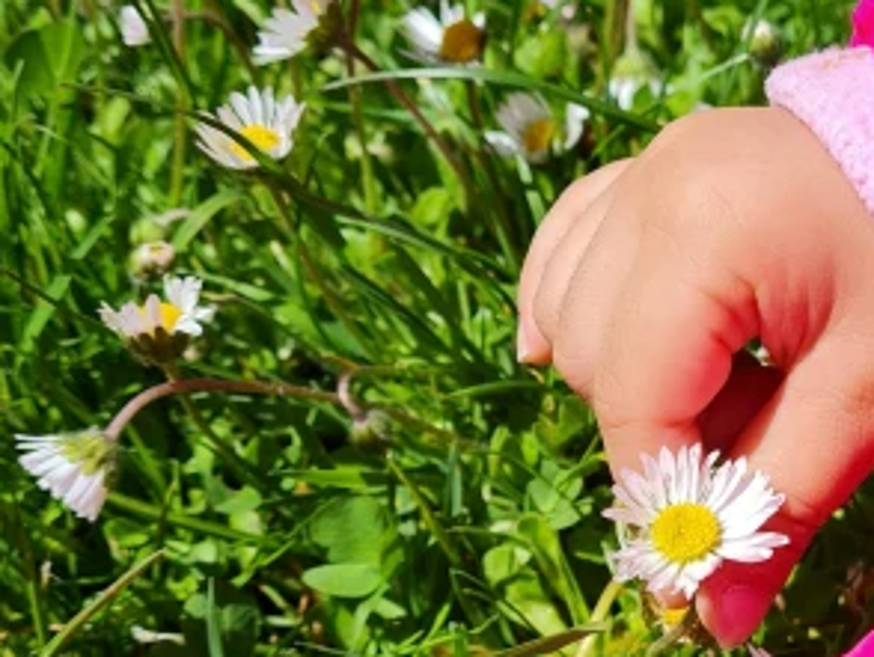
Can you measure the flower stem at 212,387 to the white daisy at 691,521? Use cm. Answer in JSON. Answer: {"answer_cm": 8.3}
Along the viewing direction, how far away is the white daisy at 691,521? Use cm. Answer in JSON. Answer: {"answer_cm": 40.4}
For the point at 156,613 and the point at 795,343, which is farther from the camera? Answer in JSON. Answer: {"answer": "point at 156,613"}
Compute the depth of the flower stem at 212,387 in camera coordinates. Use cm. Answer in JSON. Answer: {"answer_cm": 45.1}
